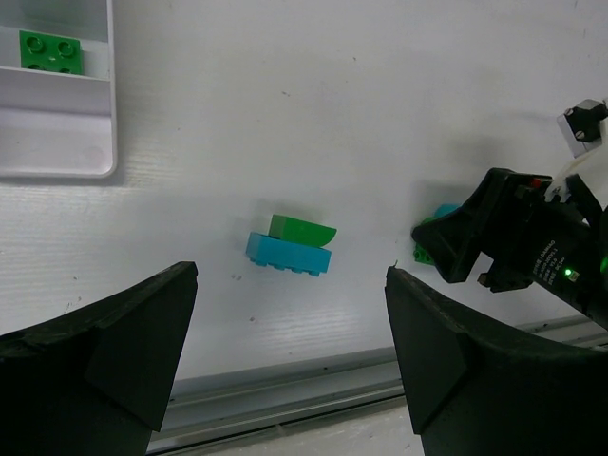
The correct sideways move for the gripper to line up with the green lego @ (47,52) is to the left.
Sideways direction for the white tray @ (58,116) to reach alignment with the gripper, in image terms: right.
